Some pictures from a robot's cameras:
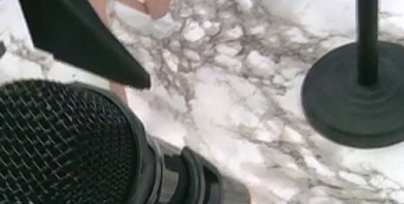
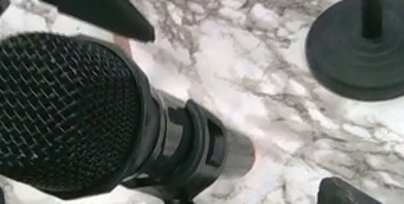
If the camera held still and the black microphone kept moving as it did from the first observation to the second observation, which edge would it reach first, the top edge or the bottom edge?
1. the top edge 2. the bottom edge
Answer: 1. the top edge
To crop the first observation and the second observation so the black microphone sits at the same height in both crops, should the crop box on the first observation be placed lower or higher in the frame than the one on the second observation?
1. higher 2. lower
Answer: 2. lower
